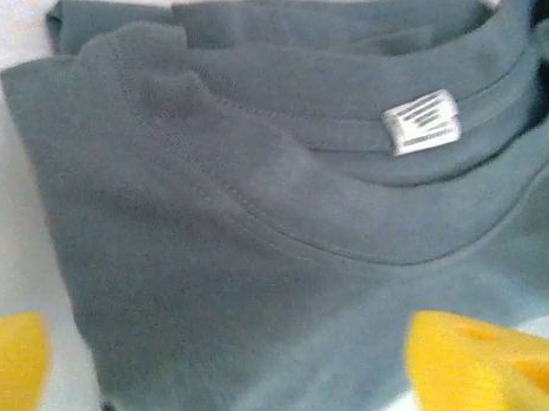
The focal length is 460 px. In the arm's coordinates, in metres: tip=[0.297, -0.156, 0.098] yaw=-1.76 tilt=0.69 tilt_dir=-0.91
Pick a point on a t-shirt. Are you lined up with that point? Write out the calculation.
T-shirt: pixel (289, 235)
Spot straight below the gripper: (158, 295)
Offset right in the image ≈ 0.040 m
Offset up in the image ≈ 0.015 m
Image right, in the arm's axes = (cos(yaw), sin(yaw)) = (cos(-1.76), sin(-1.76)) = (-0.188, -0.982)
Image up, in the arm's axes = (-sin(yaw), cos(yaw)) = (0.982, -0.188)
Move = offset right · image right + offset up · image up = 0.040 · (-0.188, -0.982) + 0.015 · (0.982, -0.188) = (0.007, -0.042) m
Goal = tip + move = (0.297, -0.156) + (0.007, -0.042) = (0.304, -0.198) m
Distance to move = √(0.007² + (-0.042)²) = 0.043 m
Lined up (within 0.02 m)? 0.043 ≥ 0.02, so no
